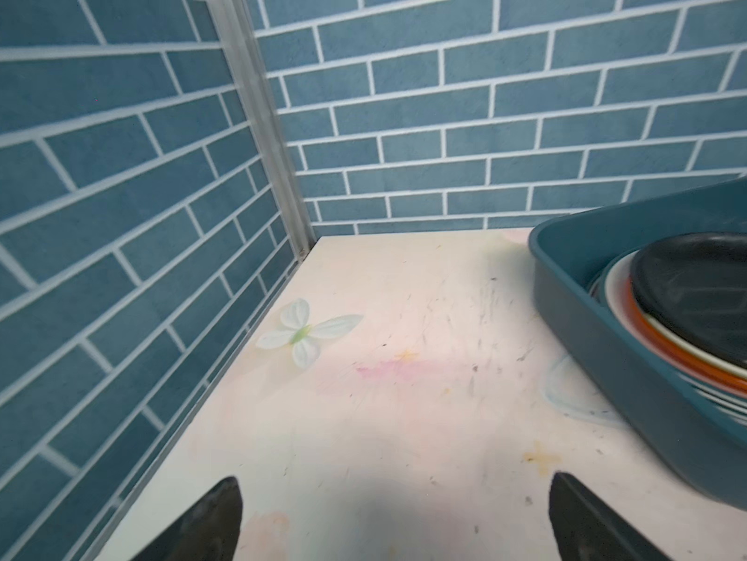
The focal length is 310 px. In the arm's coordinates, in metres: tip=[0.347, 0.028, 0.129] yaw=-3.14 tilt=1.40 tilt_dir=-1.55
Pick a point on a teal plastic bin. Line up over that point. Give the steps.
Teal plastic bin: at (734, 468)
Spot straight below the gripper: below the picture
Gap right in the picture ≈ 0.160 m
Gap up in the picture ≈ 0.033 m
Picture right, in the arm's axes = (cos(yaw), sin(yaw)) = (cos(-3.14), sin(-3.14)) = (-1.000, -0.002)
Picture up, in the arm's axes = (-sin(yaw), cos(yaw)) = (0.002, -1.000)
Move = gap right × picture right + gap up × picture up = 0.160 × (-1.000, -0.002) + 0.033 × (0.002, -1.000) = (-0.160, -0.033) m
Goal = tip + move = (0.347, 0.028) + (-0.160, -0.033) = (0.187, -0.005) m
Length of the move = √((-0.160)² + (-0.033)²) = 0.163 m
Already lined up (within 0.02 m)? 0.163 ≥ 0.02, so no
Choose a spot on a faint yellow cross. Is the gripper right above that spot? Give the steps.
Faint yellow cross: at (544, 460)
Spot straight below the gripper: below the picture
Gap right in the picture ≈ 0.092 m
Gap up in the picture ≈ 0.069 m
Picture right, in the arm's axes = (cos(yaw), sin(yaw)) = (cos(-3.14), sin(-3.14)) = (-1.000, -0.002)
Picture up, in the arm's axes = (-sin(yaw), cos(yaw)) = (0.002, -1.000)
Move = gap right × picture right + gap up × picture up = 0.092 × (-1.000, -0.002) + 0.069 × (0.002, -1.000) = (-0.092, -0.069) m
Goal = tip + move = (0.347, 0.028) + (-0.092, -0.069) = (0.255, -0.041) m
Length of the move = √((-0.092)² + (-0.069)²) = 0.115 m
Lined up (within 0.02 m)? 0.115 ≥ 0.02, so no
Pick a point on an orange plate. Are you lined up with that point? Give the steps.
Orange plate: at (715, 377)
Spot straight below the gripper: below the picture
Gap right in the picture ≈ 0.190 m
Gap up in the picture ≈ 0.082 m
Picture right, in the arm's axes = (cos(yaw), sin(yaw)) = (cos(-3.14), sin(-3.14)) = (-1.000, -0.002)
Picture up, in the arm's axes = (-sin(yaw), cos(yaw)) = (0.002, -1.000)
Move = gap right × picture right + gap up × picture up = 0.190 × (-1.000, -0.002) + 0.082 × (0.002, -1.000) = (-0.190, -0.082) m
Goal = tip + move = (0.347, 0.028) + (-0.190, -0.082) = (0.157, -0.054) m
Length of the move = √((-0.190)² + (-0.082)²) = 0.207 m
Lined up (within 0.02 m)? 0.207 ≥ 0.02, so no
